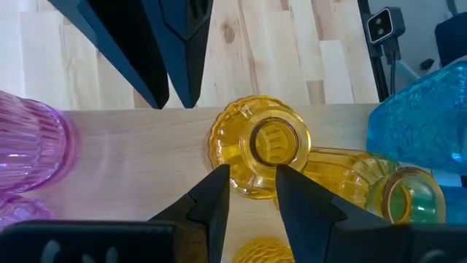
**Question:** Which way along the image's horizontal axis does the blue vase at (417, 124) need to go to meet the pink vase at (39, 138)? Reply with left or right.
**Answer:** Left

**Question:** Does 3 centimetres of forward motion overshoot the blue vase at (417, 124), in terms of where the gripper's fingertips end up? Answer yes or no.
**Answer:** No

